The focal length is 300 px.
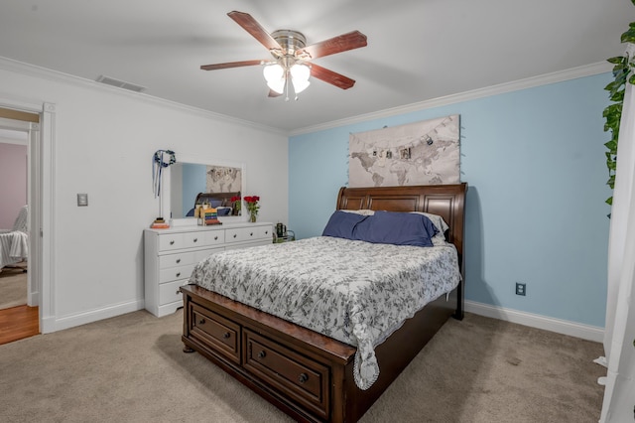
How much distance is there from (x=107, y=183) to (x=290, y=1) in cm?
264

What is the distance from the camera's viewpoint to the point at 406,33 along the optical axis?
213cm

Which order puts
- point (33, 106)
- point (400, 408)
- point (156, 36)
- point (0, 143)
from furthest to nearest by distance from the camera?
point (0, 143) > point (33, 106) > point (156, 36) > point (400, 408)

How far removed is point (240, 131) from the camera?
4422 millimetres

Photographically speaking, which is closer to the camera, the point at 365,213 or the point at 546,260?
the point at 546,260

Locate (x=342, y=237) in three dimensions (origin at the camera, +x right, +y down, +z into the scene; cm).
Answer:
(29, 30, 345)

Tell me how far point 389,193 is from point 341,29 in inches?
82.3

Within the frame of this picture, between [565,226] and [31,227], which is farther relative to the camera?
[31,227]

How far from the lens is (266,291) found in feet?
6.43

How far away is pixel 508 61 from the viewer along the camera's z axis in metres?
2.53

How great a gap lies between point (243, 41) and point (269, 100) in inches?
51.9

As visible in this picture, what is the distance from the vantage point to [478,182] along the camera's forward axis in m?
3.27

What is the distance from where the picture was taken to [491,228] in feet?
10.5

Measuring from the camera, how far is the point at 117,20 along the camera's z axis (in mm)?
1972

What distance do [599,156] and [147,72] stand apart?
414 cm

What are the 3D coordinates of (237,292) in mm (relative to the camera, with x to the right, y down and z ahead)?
(-571, 578, 2141)

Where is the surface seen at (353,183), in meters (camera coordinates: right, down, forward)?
(0.51, -0.40, 4.22)

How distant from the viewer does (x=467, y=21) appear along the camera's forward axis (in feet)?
6.50

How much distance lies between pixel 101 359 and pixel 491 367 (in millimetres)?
2981

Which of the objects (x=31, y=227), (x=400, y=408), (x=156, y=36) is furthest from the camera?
(x=31, y=227)

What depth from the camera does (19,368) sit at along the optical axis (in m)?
2.21

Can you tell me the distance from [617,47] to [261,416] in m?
3.64

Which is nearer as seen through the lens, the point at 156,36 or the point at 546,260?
the point at 156,36
